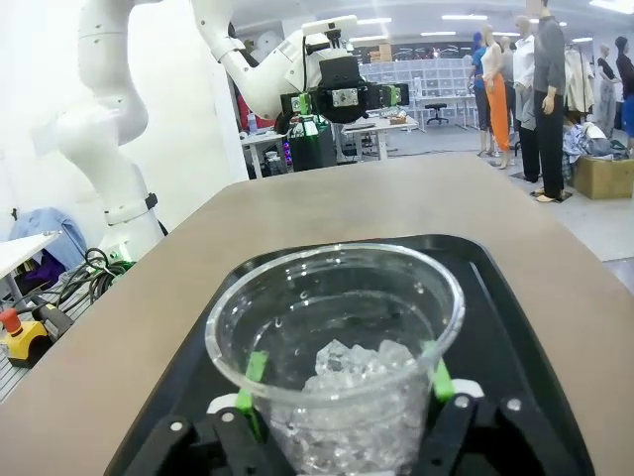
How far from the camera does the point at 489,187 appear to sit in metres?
0.52

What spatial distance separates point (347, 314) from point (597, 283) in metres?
0.27

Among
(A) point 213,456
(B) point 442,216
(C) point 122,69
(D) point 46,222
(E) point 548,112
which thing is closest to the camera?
(A) point 213,456

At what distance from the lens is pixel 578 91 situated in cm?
289.1

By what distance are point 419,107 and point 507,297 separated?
5.80 meters

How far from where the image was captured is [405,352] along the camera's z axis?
0.422 ft

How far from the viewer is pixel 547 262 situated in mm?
307

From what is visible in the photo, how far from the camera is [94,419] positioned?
217 millimetres

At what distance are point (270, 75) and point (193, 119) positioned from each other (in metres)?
1.21

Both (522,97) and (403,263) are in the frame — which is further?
(522,97)

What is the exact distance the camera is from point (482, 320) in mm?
252

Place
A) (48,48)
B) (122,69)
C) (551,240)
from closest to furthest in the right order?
1. (551,240)
2. (122,69)
3. (48,48)

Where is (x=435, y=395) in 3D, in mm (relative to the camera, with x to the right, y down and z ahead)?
(38, 47, 103)

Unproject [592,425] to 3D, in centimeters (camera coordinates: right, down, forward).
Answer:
(16.2, 10.3, 14.3)

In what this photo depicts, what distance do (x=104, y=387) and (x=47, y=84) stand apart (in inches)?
85.95

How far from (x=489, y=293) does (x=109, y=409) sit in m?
0.33

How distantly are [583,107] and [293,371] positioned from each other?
4444 mm

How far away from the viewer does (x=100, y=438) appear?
0.654ft

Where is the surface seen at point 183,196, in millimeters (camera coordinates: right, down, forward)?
(-686, -271, 1724)

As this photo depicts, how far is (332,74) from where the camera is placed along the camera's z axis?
1.376 ft

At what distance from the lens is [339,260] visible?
0.15 meters

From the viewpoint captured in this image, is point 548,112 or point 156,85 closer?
point 156,85

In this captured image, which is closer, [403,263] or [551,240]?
[403,263]
